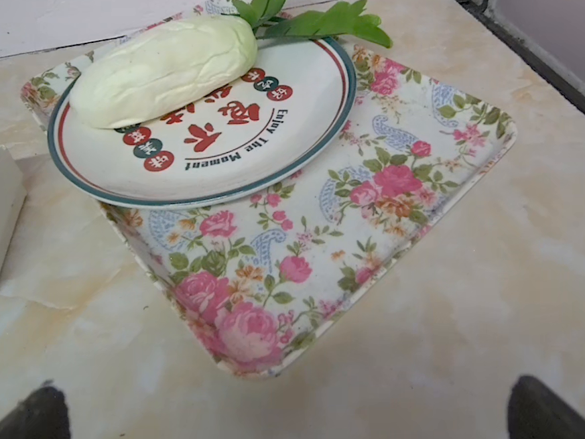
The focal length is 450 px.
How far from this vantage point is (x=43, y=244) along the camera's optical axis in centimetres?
26.0

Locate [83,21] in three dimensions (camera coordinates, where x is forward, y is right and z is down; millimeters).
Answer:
(411, -202, -179)

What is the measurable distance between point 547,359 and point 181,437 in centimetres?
15.6

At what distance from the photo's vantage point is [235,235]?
25.1 cm

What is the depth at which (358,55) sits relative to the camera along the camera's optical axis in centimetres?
34.1

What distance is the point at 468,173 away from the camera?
0.878ft

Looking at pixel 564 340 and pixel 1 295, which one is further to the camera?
pixel 1 295

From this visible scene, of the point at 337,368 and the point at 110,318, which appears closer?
the point at 337,368

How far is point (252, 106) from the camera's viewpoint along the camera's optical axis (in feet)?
1.023

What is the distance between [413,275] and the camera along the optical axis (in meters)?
0.232

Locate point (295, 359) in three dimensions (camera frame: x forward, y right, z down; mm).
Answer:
(206, 1, 55)

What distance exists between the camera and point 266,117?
301 millimetres

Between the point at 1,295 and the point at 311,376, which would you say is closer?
the point at 311,376

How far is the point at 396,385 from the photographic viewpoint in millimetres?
200

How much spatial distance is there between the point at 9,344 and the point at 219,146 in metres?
0.147

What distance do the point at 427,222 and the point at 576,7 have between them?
0.869 feet

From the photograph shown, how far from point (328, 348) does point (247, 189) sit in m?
0.082
